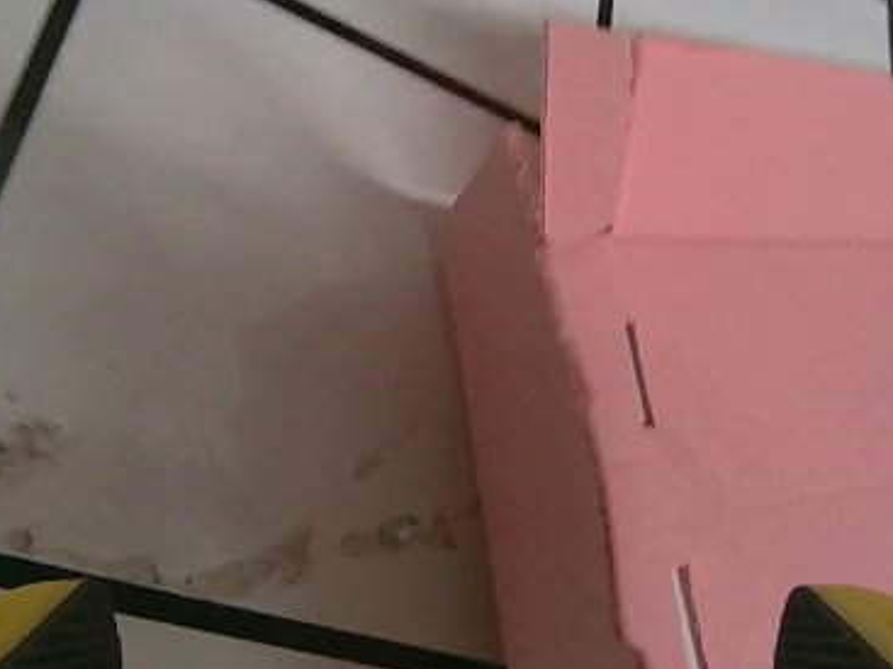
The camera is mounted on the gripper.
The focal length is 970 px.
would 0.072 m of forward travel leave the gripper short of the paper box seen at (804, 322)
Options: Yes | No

Yes

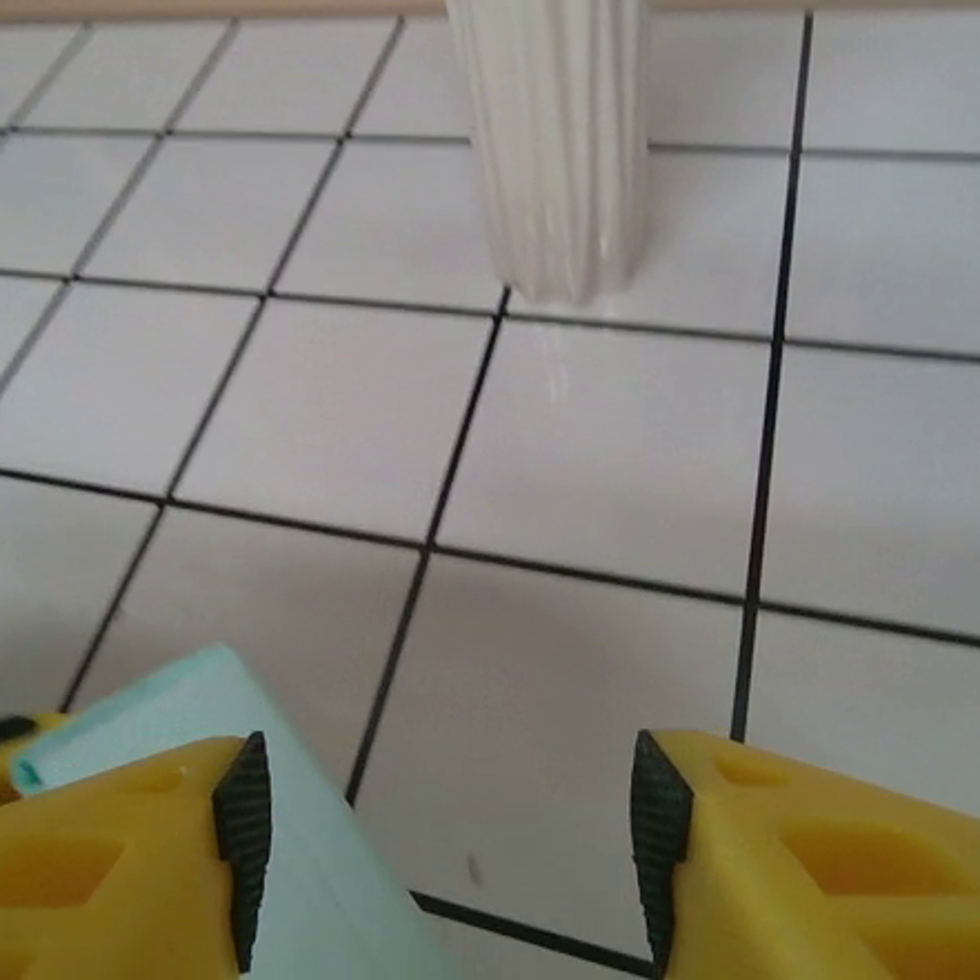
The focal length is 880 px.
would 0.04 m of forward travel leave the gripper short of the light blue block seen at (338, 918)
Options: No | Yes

No

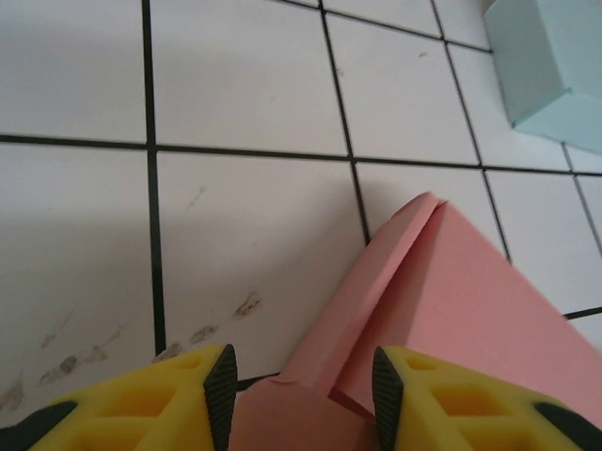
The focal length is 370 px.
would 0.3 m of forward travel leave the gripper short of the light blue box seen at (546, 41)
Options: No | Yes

No

